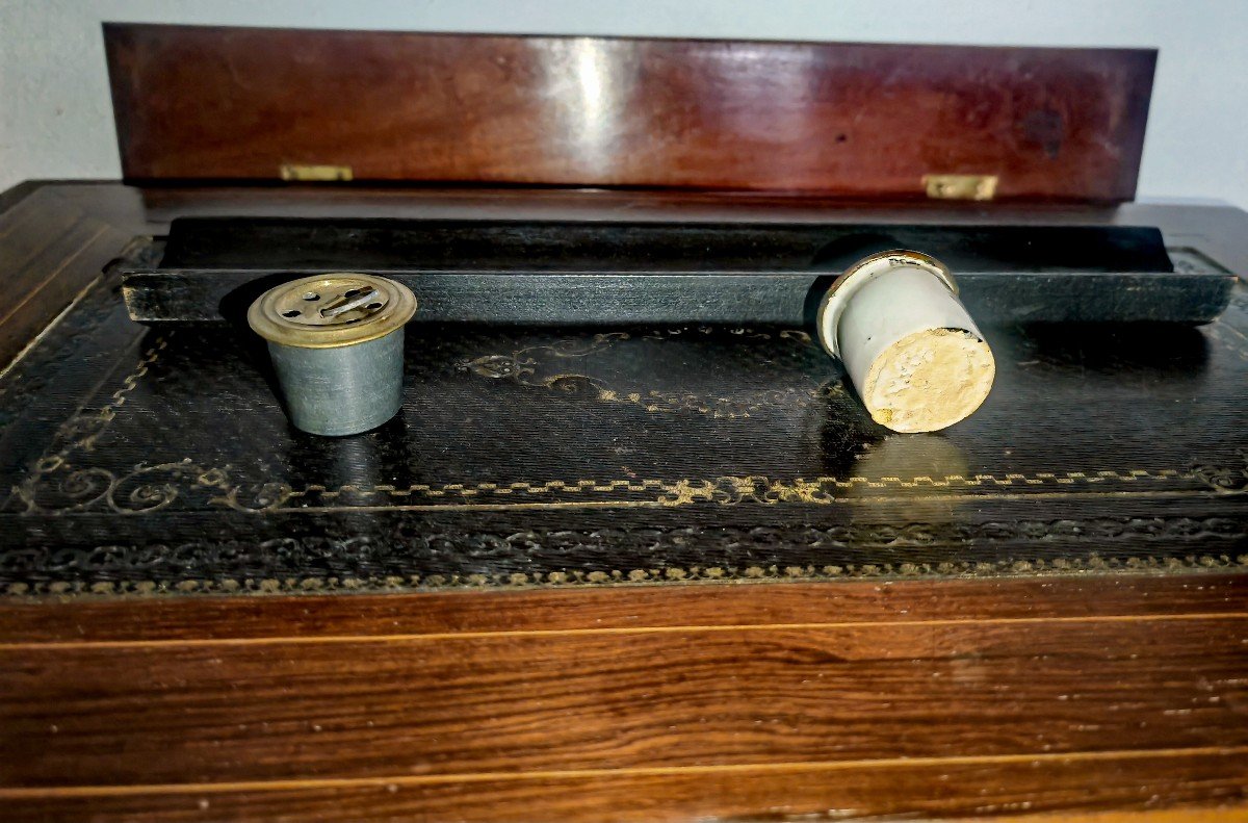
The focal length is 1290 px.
- Decide: the brass inkwell cap at <331, 310> or the glossy varnished wood at <629, 113>, larger in actual size.
= glossy varnished wood
- Find the distance between the brass inkwell cap at <331, 310> and the camera. Measure in cm. Round it.
= 37
- What would you say the width of the metal inkwell at <336, 349> is in cm? Round it.
= 5
- The white ceramic pot at <906, 341> width in cm? Round it.
= 6
